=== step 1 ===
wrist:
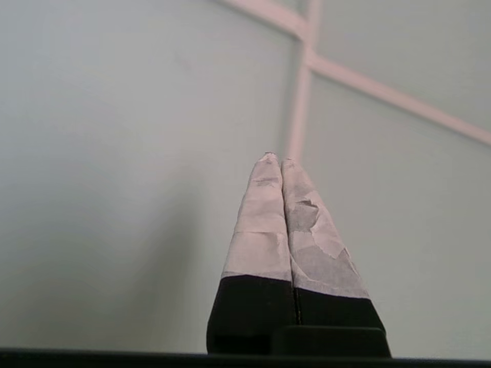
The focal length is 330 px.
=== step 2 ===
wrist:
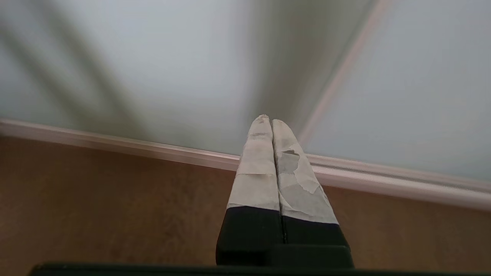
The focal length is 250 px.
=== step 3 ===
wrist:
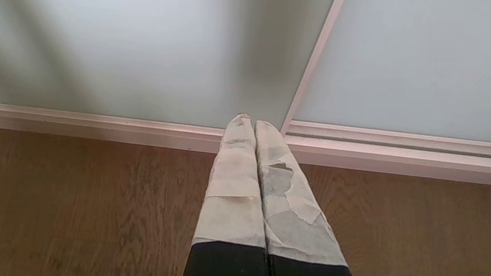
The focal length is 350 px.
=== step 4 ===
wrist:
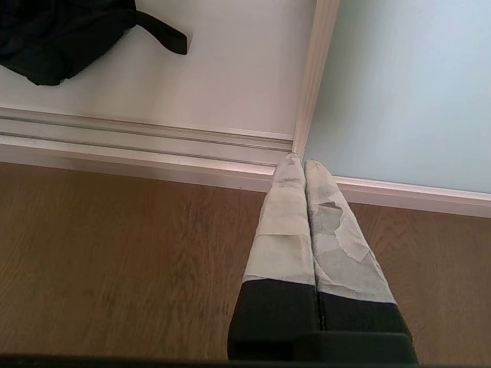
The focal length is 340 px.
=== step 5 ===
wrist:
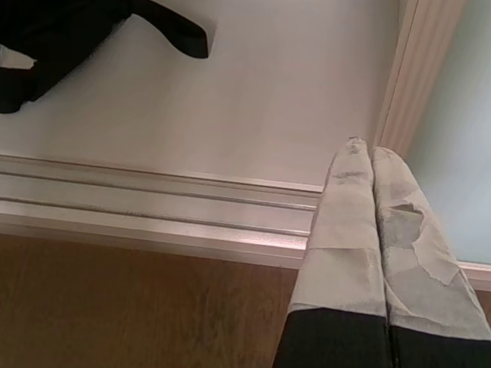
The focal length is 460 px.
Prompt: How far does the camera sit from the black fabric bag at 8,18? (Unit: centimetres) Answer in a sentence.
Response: The black fabric bag at 8,18 appears at a camera distance of 76.3 cm.

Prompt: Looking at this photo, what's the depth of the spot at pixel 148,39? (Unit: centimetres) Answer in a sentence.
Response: From the look of it, the spot at pixel 148,39 is 81.8 cm from the camera.

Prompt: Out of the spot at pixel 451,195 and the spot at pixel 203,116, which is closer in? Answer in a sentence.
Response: Of the spot at pixel 203,116 and the spot at pixel 451,195, the one nearer the lens is the spot at pixel 451,195.

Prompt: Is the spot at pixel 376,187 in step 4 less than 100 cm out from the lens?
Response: yes

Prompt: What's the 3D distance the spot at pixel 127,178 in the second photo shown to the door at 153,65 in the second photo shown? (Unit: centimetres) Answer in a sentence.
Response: distance from the spot at pixel 127,178 in the second photo shown to the door at 153,65 in the second photo shown is roughly 45.2 cm

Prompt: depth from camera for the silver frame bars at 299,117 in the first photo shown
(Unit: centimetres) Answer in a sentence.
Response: In camera coordinates, the silver frame bars at 299,117 in the first photo shown has a depth of 44.6 cm.

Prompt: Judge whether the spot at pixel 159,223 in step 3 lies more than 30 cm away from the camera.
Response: yes

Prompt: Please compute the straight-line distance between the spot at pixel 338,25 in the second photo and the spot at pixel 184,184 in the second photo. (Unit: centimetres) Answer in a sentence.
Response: From the spot at pixel 338,25 in the second photo to the spot at pixel 184,184 in the second photo it is 59.5 cm.

